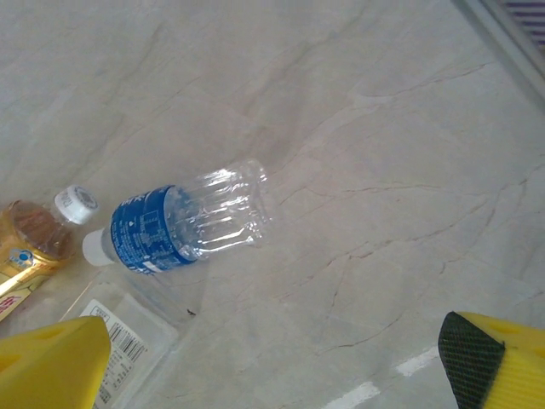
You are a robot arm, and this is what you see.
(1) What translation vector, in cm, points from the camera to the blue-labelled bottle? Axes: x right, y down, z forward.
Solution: (-7.4, 1.7, 23.6)
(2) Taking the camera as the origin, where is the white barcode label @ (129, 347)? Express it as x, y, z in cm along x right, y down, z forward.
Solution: (-11.3, 11.6, 27.1)
